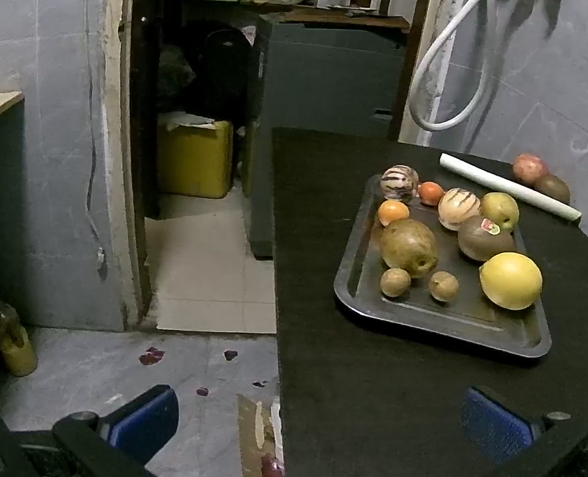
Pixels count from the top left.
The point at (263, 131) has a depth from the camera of 1.43 m.
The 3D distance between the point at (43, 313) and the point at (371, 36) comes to 1.34 m.
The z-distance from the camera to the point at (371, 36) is 1.26 m.
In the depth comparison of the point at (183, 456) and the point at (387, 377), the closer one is the point at (387, 377).
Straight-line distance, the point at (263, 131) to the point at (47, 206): 0.71 m.
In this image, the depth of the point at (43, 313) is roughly 1.26 m.
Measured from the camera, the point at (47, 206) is 1.07 m away.
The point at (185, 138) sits 1.83 m from the camera.
